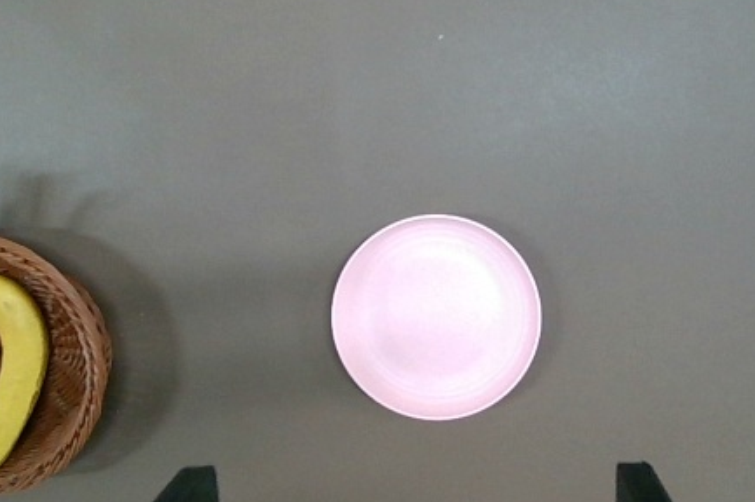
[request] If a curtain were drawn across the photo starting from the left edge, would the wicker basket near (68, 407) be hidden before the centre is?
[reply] Yes
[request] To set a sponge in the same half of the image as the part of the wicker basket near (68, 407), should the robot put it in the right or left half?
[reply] Left
